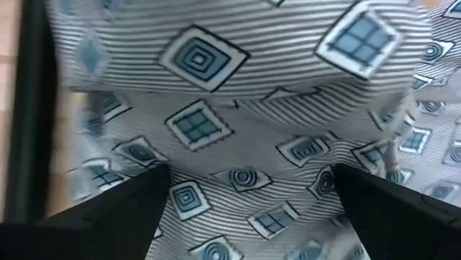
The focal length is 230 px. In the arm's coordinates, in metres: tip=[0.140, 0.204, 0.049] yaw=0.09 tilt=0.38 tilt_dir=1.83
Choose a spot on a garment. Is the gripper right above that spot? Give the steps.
Garment: pixel (250, 91)
Going straight down, the gripper lands at: (254, 172)
Error right in the picture ≈ -0.002 m
Error up in the picture ≈ 0.029 m
Picture right, in the arm's axes = (cos(yaw), sin(yaw)) = (cos(0.09), sin(0.09)) = (0.996, 0.090)
Picture up, in the arm's axes = (-sin(yaw), cos(yaw)) = (-0.090, 0.996)
Move = error right * picture right + error up * picture up = -0.002 * (0.996, 0.090) + 0.029 * (-0.090, 0.996) = (-0.005, 0.029) m
New position = tip + move = (0.140, 0.204) + (-0.005, 0.029) = (0.135, 0.233) m
Length of the move = sqrt((-0.005)^2 + 0.029^2) = 0.029 m
Lined up (within 0.02 m)? 0.029 >= 0.02, so no
